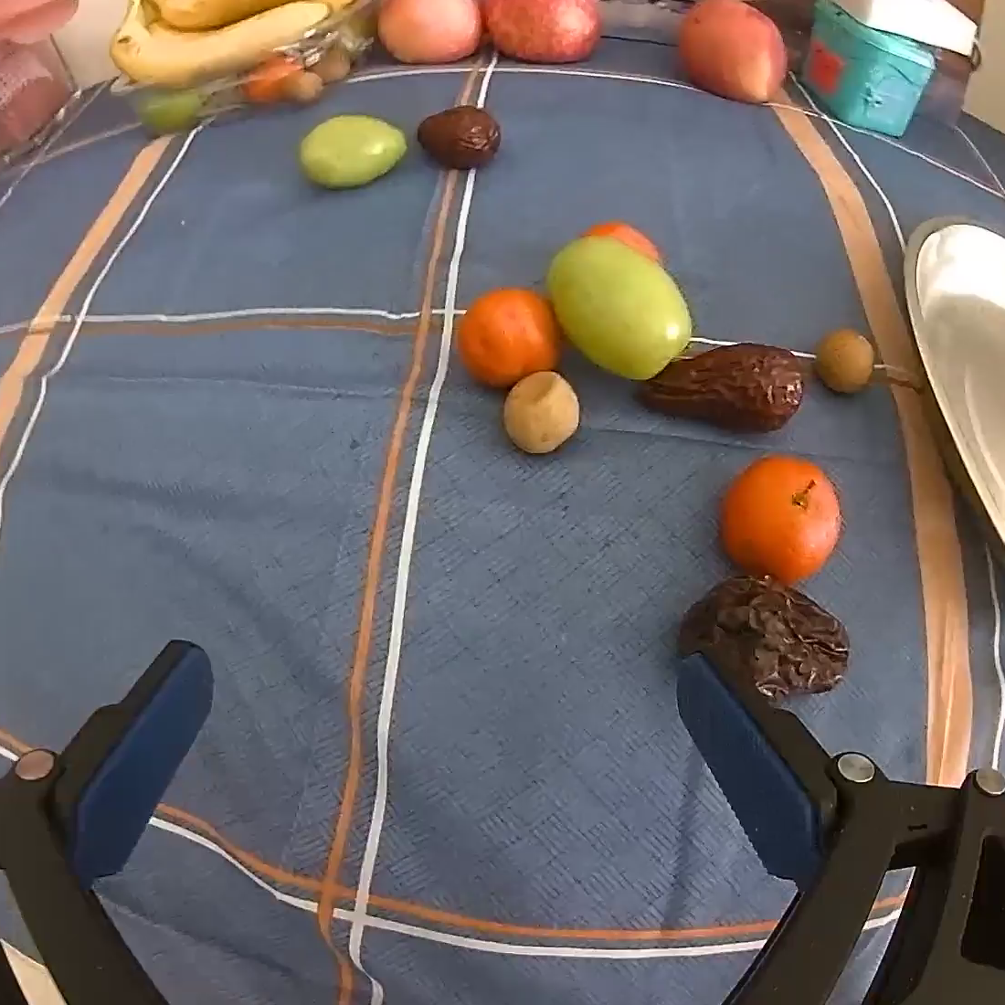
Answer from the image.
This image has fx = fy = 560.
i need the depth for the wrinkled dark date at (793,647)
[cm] 12.4 centimetres.
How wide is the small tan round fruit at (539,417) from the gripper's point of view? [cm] 2.3 centimetres.
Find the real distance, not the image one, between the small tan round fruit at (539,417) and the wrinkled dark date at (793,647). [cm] 9.9 centimetres.
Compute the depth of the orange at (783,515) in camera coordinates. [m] 0.136 metres.
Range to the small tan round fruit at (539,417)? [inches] 6.4 inches.
